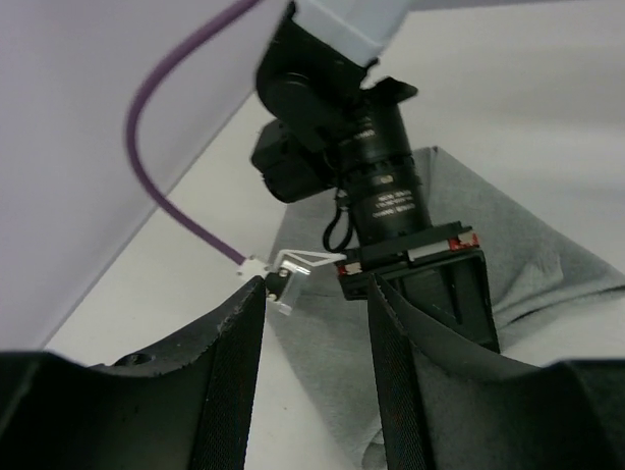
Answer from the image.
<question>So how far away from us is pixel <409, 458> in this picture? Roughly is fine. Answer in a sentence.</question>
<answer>The camera is separated from pixel <409, 458> by 8 centimetres.</answer>
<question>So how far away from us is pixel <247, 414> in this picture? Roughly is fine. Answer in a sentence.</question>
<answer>The camera is separated from pixel <247, 414> by 11 centimetres.</answer>
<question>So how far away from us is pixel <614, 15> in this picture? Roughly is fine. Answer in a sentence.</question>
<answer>The camera is separated from pixel <614, 15> by 45 centimetres.</answer>
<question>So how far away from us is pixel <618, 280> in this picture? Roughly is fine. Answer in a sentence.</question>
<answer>The camera is separated from pixel <618, 280> by 29 centimetres.</answer>
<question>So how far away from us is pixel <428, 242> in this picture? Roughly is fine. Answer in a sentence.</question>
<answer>The camera is separated from pixel <428, 242> by 26 centimetres.</answer>
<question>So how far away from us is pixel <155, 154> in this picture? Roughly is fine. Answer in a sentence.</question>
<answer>The camera is separated from pixel <155, 154> by 59 centimetres.</answer>
